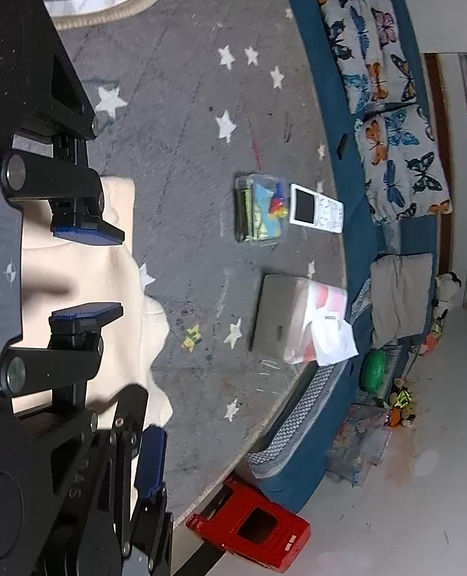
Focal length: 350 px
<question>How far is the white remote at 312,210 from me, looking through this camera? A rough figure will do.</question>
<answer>Around 414mm</answer>
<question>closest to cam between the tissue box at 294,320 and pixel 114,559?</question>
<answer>Pixel 114,559</answer>
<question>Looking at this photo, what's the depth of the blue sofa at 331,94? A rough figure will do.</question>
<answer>Around 1230mm</answer>
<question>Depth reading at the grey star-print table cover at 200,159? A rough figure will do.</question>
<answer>Around 272mm</answer>
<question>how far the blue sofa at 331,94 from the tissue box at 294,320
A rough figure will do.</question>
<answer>Around 1257mm</answer>
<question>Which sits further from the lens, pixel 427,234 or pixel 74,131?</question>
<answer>Pixel 427,234</answer>
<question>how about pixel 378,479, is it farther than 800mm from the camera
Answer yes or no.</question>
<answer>Yes</answer>
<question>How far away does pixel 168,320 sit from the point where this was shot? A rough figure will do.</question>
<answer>Around 271mm</answer>
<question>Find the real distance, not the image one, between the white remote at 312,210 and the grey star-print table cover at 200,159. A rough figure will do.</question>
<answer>Around 190mm</answer>
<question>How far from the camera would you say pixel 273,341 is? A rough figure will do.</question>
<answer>Around 355mm</answer>
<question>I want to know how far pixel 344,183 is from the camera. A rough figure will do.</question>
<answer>Around 1423mm</answer>
